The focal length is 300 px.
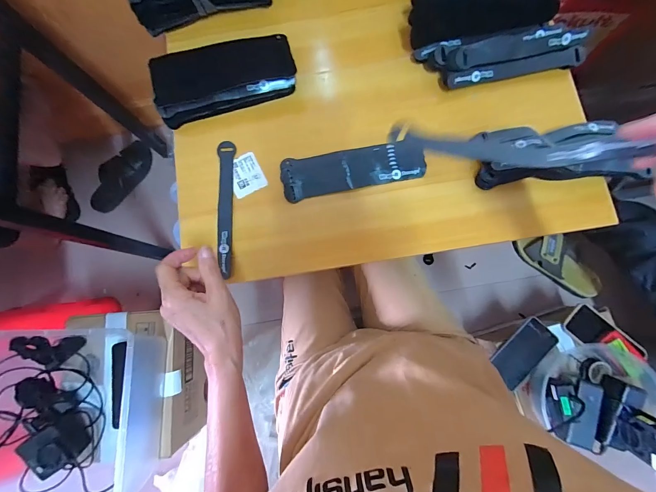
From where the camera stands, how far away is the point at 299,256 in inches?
17.33

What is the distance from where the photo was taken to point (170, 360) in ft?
2.016

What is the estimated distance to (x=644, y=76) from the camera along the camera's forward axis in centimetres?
67.6

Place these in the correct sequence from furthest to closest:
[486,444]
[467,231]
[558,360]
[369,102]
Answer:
[558,360], [369,102], [467,231], [486,444]

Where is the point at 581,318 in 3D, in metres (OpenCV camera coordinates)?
(0.573, 0.163, 0.688)

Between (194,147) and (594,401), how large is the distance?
2.912ft

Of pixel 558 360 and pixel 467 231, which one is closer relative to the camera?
pixel 467 231

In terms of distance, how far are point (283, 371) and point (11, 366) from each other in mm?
505

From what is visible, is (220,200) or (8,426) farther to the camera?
(8,426)

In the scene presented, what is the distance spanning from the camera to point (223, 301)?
0.304m

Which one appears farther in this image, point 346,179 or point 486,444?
point 346,179

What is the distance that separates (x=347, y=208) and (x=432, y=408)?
0.277 metres

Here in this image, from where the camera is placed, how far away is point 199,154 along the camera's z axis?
17.50 inches

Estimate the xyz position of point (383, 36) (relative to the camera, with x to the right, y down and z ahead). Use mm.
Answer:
(87, -330, 478)

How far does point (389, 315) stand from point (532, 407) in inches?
17.85

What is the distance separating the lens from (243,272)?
1.369ft

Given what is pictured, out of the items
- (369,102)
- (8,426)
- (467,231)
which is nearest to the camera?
(467,231)

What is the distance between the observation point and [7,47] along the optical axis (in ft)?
1.762

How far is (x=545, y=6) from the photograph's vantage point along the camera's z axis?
1.471 feet

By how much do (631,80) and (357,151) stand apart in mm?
753

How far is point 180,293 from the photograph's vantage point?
302 millimetres

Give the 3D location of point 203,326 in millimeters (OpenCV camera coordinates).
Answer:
(-121, 79, 297)

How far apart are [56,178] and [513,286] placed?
4.738 feet
